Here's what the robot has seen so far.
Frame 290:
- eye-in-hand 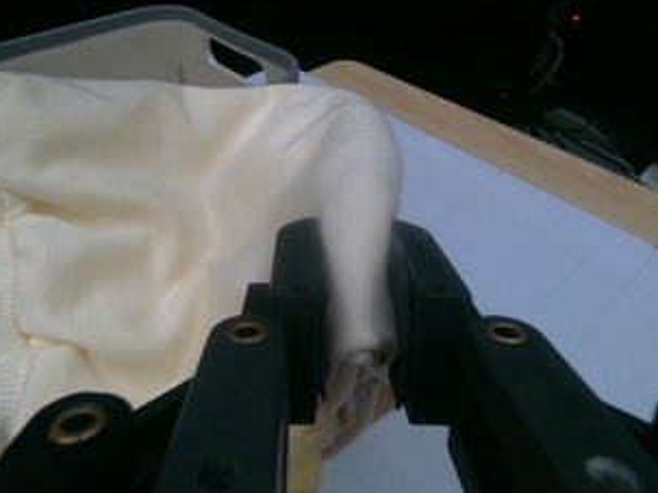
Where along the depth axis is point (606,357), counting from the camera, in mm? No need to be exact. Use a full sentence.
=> The camera sees point (606,357) at a depth of 268 mm.
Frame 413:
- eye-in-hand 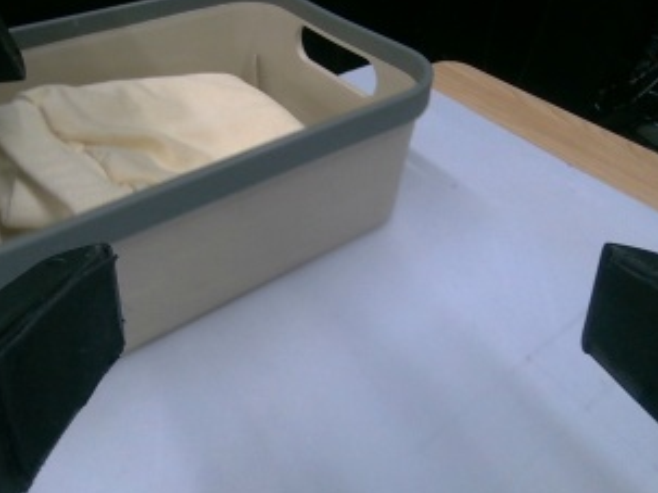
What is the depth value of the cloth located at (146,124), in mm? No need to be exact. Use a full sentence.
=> The photo places the cloth located at (146,124) at a depth of 273 mm.
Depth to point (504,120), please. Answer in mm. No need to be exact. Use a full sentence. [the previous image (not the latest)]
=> The distance between the lens and point (504,120) is 1754 mm.
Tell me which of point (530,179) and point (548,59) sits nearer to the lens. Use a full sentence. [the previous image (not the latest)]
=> Of point (530,179) and point (548,59), the one in front from the camera's view is point (530,179).
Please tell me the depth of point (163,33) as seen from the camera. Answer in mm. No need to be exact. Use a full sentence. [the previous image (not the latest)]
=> Along the camera's viewing axis, point (163,33) is 411 mm out.
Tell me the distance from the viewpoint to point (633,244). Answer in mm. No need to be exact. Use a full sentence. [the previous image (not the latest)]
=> As far as I can tell, point (633,244) is 334 mm from the camera.
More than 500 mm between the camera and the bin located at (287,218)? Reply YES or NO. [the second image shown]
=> NO
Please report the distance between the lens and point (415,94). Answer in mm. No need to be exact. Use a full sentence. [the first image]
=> The camera depth at point (415,94) is 526 mm.
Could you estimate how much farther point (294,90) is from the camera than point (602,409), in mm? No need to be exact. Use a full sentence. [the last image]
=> The additional distance from the camera to point (294,90), beyond point (602,409), is 134 mm.
